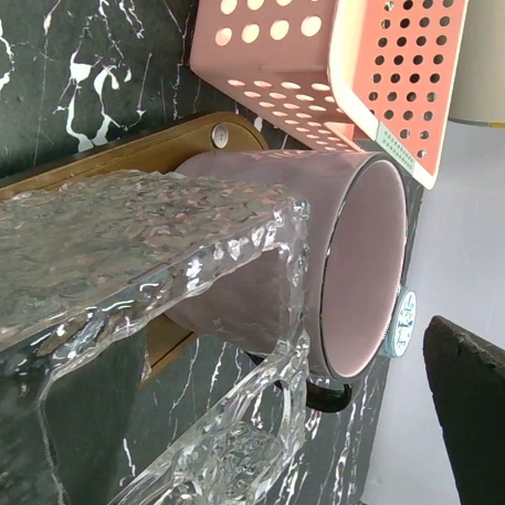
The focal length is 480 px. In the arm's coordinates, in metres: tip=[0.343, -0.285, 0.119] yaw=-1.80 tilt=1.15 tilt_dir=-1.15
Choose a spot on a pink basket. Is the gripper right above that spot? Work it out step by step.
Pink basket: pixel (336, 65)
Where the gripper would land: (283, 326)
Error right in the image ~ 0.070 m
Error up in the image ~ 0.084 m
Image right, in the arm's axes = (cos(yaw), sin(yaw)) = (cos(-1.80), sin(-1.80)) = (-0.227, -0.974)
Image up, in the arm's axes = (-sin(yaw), cos(yaw)) = (0.974, -0.227)
Move = error right * image right + error up * image up = 0.070 * (-0.227, -0.974) + 0.084 * (0.974, -0.227) = (0.066, -0.087) m
New position = tip + move = (0.343, -0.285) + (0.066, -0.087) = (0.409, -0.372) m
Distance to move = sqrt(0.066**2 + (-0.087)**2) = 0.109 m
Lined up (within 0.02 m)? 0.109 >= 0.02, so no
